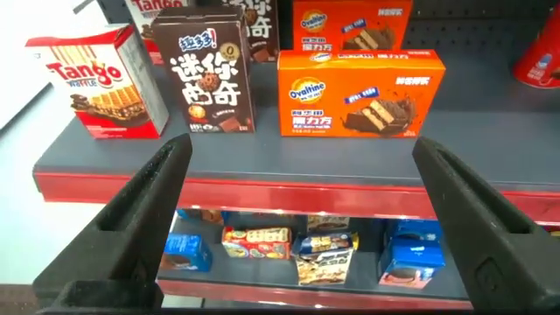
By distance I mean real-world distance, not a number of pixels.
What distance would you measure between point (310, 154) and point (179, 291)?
1.731 ft

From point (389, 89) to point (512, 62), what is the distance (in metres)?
0.310

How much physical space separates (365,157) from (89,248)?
31.3cm

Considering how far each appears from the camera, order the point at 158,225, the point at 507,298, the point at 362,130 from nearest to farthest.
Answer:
the point at 507,298 < the point at 158,225 < the point at 362,130

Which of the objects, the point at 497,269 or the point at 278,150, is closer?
the point at 497,269

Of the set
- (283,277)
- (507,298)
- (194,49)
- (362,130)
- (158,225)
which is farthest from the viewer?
(283,277)

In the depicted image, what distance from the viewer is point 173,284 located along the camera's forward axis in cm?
66.9

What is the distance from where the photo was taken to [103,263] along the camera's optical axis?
67 mm

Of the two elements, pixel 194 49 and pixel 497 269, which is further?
pixel 194 49

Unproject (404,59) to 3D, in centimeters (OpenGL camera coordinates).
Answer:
(13.1, 10.8, -29.8)

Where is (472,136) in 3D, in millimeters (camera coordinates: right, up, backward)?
(247, 33, -364)

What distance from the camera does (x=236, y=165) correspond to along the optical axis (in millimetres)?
346

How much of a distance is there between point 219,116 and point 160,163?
0.875 feet

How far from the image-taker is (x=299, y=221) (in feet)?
2.406

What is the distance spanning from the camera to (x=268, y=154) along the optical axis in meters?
0.356

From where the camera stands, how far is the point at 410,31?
0.476 m

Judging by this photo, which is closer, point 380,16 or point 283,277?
point 380,16

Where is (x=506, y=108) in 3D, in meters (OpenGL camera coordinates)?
(0.316, 0.075, -0.394)

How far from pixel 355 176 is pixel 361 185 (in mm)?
13

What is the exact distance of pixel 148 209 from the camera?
8.5 centimetres

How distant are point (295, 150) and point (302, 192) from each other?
0.186 feet

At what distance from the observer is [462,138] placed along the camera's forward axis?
361 mm

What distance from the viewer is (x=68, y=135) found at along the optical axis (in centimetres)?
39.4
